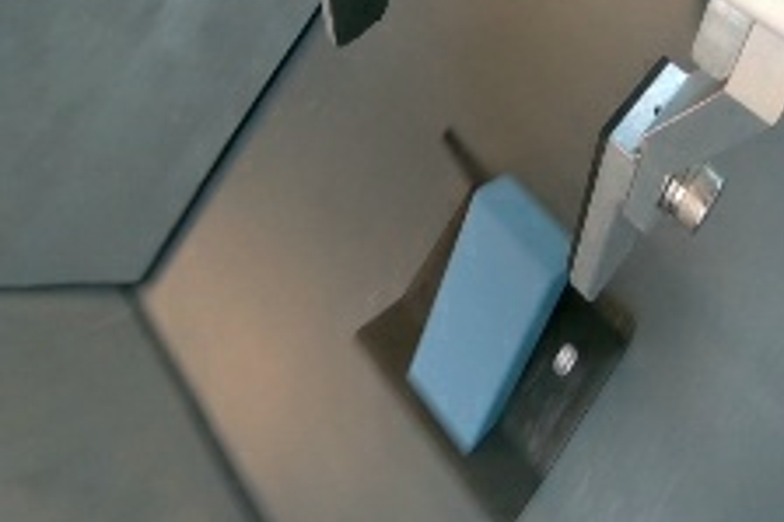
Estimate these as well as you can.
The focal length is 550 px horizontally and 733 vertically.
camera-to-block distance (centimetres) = 25.7
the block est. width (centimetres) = 5.4
